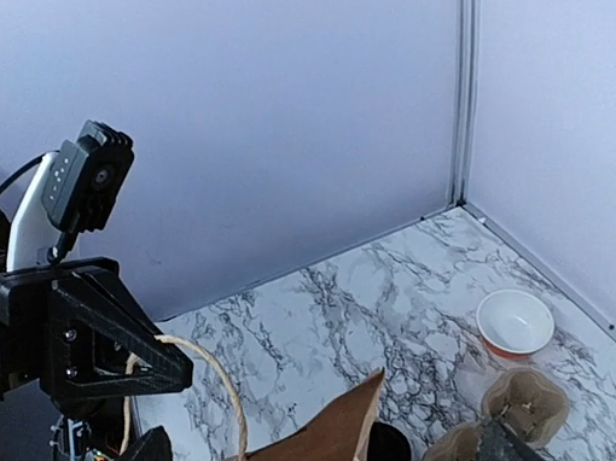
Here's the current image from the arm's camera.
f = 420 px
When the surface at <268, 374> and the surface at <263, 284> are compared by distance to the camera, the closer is the surface at <268, 374>.
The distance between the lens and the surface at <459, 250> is 736 millimeters.
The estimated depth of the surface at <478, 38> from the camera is 661 millimeters.
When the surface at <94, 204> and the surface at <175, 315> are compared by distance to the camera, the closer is the surface at <94, 204>.
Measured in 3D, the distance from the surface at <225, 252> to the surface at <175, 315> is 162 millimeters.
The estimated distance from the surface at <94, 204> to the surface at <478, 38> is 711 millimeters.
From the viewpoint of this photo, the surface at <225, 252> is 732 millimeters away.
